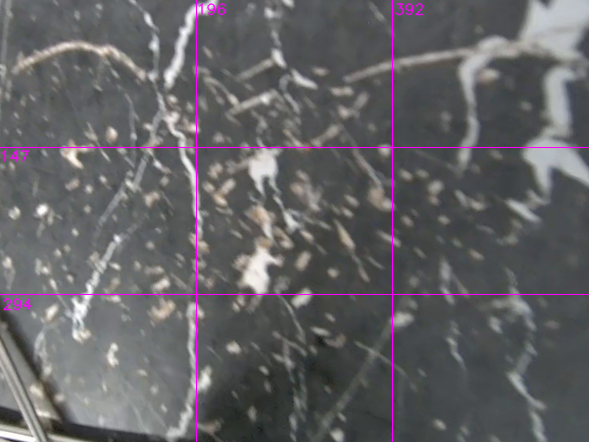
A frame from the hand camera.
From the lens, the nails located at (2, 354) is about 9.7 cm away.
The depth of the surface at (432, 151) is 9.9 cm.
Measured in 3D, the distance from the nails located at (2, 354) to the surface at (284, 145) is 8.8 cm.
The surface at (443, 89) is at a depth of 9.9 cm.
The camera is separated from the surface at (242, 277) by 9.9 cm.
